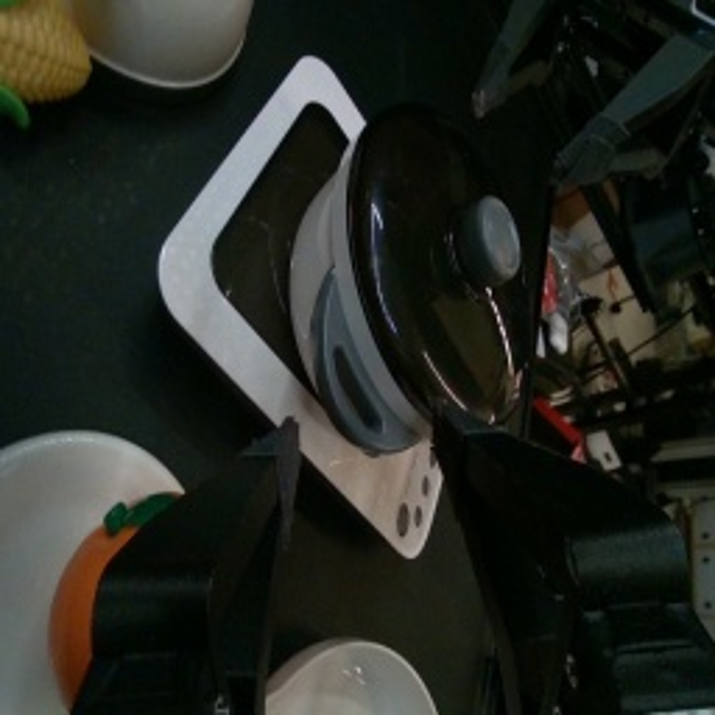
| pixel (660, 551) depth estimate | 7.2 centimeters |
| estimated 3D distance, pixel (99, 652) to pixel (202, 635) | 1.6 centimeters |
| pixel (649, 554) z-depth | 7.2 centimeters |
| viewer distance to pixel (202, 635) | 6.9 centimeters |
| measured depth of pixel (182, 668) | 6.8 centimeters |
